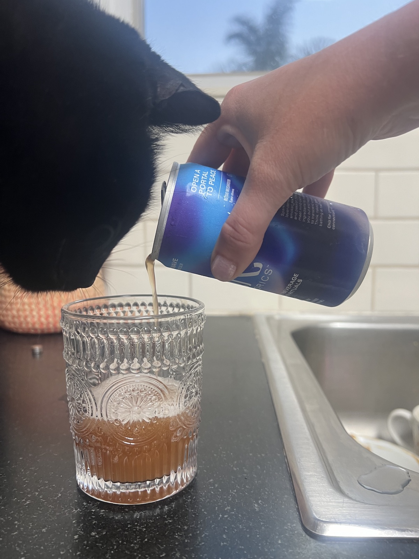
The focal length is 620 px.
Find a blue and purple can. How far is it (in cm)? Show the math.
Location: (287, 247)
Edges: (161, 210), (367, 265)
Size in pixels = sqrt((367 - 161)**2 + (265 - 210)**2) = 213 px
Actual size ~ 12.3 cm
Distance = focal length * actual size / size in pixels = 620 * 12.3 / 213 = 35.8 cm
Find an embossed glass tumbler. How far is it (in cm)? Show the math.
Location: (133, 394)
Edges: (133, 295), (135, 503)
Size in pixels = sqrt((135 - 133)**2 + (503 - 295)**2) = 208 px
Actual size ~ 10.8 cm
Distance = focal length * actual size / size in pixels = 620 * 10.8 / 208 = 32.2 cm
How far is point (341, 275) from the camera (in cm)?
36.7
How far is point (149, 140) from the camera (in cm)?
40.6
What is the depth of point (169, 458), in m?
0.327
